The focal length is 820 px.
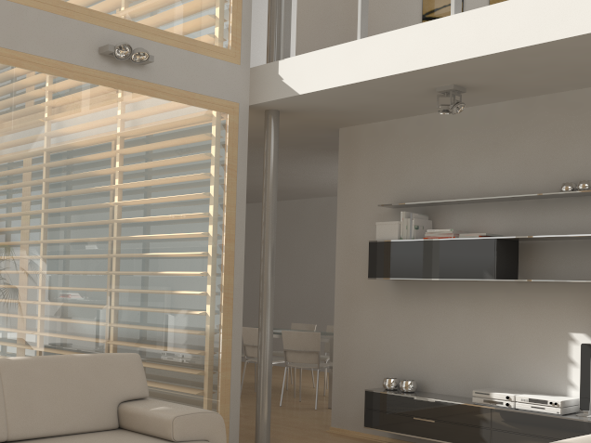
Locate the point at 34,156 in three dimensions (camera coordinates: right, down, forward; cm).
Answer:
(-167, -41, 536)

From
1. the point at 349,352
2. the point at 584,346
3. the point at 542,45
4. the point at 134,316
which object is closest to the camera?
the point at 542,45

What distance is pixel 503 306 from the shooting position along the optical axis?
19.8ft

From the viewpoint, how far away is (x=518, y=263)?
19.6 feet

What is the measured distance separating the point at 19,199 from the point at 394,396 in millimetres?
3112

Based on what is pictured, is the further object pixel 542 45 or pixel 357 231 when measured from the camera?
pixel 357 231

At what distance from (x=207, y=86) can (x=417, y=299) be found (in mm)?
2351

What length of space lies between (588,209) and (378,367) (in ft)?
7.31

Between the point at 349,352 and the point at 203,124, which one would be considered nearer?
the point at 203,124

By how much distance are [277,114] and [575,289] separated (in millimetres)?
2713

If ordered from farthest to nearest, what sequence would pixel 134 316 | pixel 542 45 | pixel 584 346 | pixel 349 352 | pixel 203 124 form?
pixel 349 352 → pixel 203 124 → pixel 134 316 → pixel 584 346 → pixel 542 45

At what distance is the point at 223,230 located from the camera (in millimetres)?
6393

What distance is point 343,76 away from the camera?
5891 mm

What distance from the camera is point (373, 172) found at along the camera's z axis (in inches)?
279

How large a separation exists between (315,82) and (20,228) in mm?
2313

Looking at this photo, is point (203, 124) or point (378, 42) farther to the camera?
point (203, 124)

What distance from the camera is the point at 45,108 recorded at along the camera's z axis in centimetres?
543

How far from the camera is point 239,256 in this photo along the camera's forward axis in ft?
21.3

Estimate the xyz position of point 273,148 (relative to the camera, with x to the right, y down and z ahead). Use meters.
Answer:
(-0.18, -0.59, 6.71)

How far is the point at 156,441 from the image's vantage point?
4302 mm

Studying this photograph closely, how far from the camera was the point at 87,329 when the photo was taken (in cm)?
555

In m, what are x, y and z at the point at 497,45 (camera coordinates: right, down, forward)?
(1.21, -1.05, 4.98)

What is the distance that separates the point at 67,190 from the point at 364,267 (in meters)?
2.68
